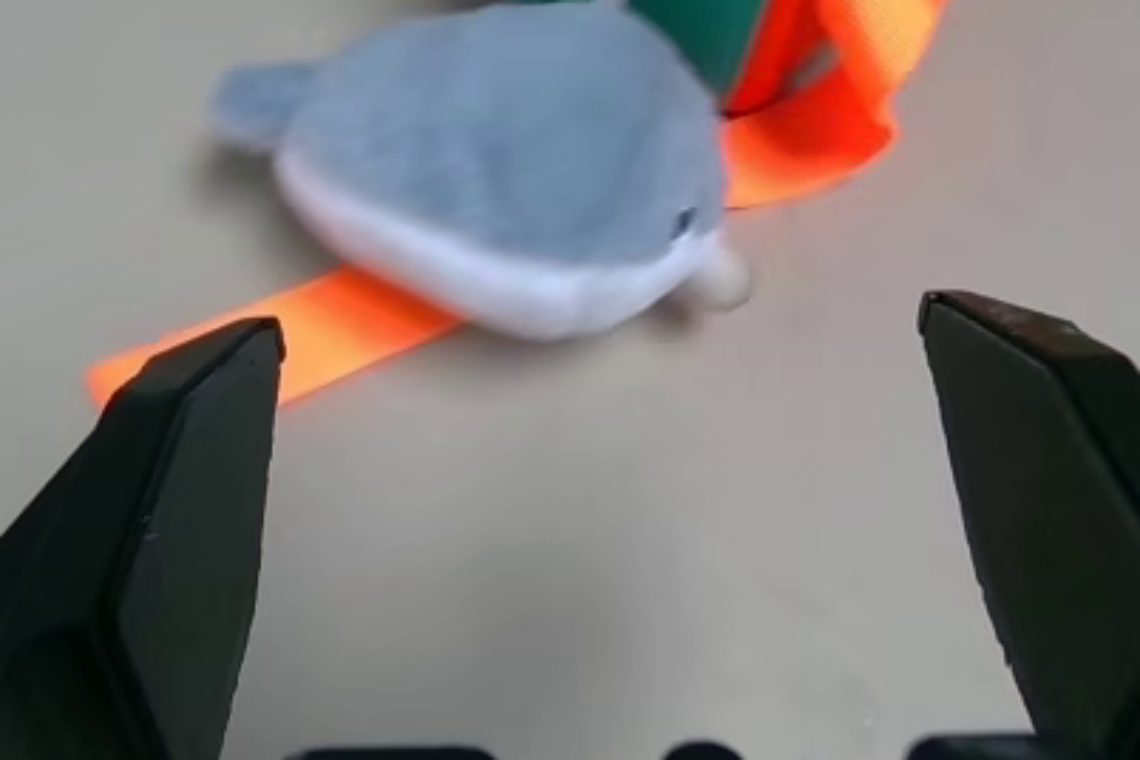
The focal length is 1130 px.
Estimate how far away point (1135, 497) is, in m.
0.082
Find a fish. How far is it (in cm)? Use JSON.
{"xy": [506, 157], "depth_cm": 20.9}
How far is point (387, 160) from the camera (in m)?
0.213
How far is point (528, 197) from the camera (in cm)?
20.8
